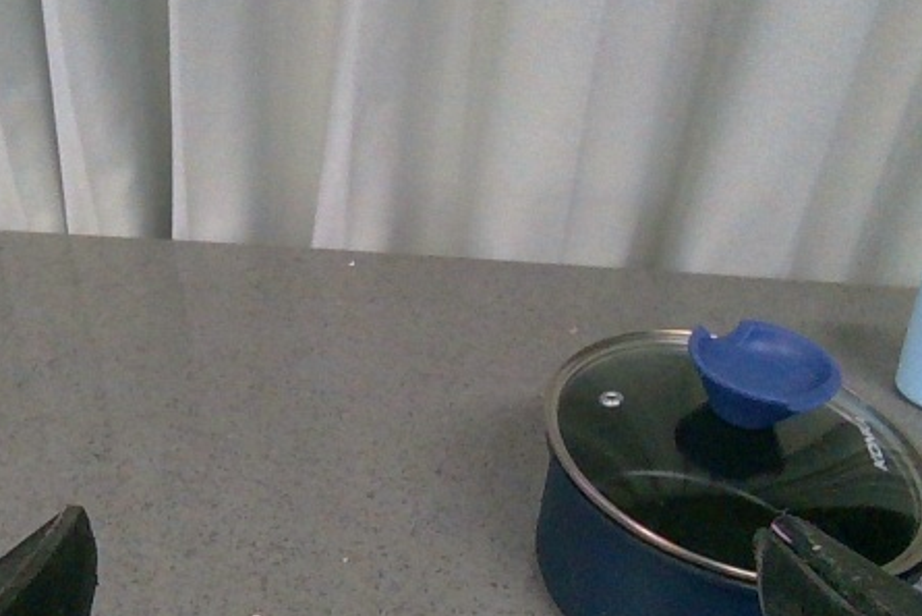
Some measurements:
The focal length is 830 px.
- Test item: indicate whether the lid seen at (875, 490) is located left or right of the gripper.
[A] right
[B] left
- A
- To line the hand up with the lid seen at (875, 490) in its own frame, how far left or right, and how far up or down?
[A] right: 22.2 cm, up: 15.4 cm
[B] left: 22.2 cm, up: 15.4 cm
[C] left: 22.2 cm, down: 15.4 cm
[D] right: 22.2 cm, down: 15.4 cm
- D
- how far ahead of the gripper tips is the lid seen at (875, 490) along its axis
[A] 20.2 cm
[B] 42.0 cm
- A
